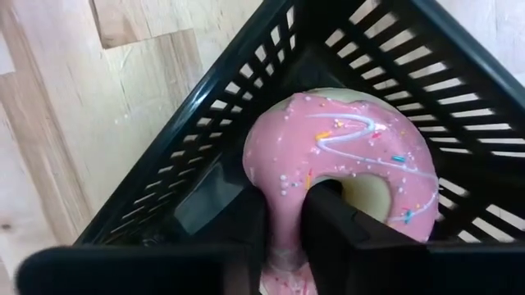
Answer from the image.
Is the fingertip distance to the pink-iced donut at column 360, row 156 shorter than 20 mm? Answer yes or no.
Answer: No.
